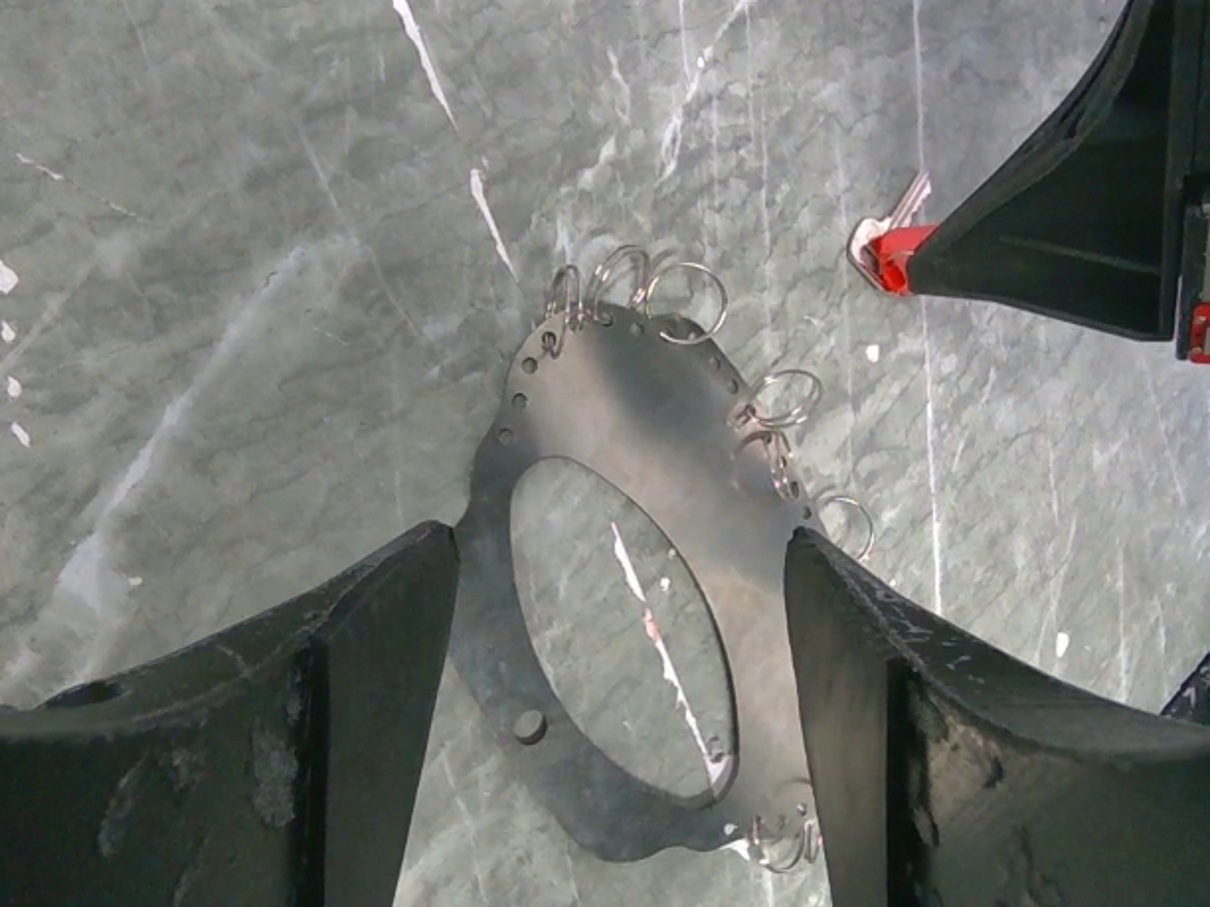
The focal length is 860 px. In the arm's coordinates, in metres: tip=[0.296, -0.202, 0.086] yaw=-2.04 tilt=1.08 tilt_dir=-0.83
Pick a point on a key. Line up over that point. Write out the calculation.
Key: at (872, 226)
Spot straight below the gripper: (462, 527)
Error right in the image ≈ 0.141 m
Error up in the image ≈ 0.102 m
Image right, in the arm's axes = (cos(yaw), sin(yaw)) = (cos(-2.04), sin(-2.04)) = (-0.452, -0.892)
Image up, in the arm's axes = (-sin(yaw), cos(yaw)) = (0.892, -0.452)
Move = error right × image right + error up × image up = 0.141 × (-0.452, -0.892) + 0.102 × (0.892, -0.452) = (0.027, -0.172) m
New position = tip + move = (0.296, -0.202) + (0.027, -0.172) = (0.323, -0.374) m
Distance to move = √(0.027² + (-0.172)²) = 0.174 m
Lined up to begin with (within 0.02 m)? 0.174 ≥ 0.02, so no
